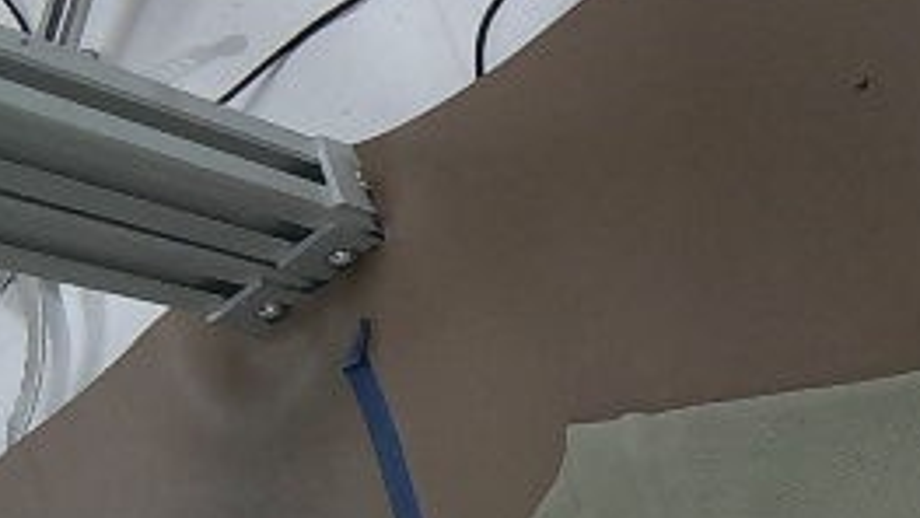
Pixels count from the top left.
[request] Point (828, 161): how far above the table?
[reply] 0 millimetres.
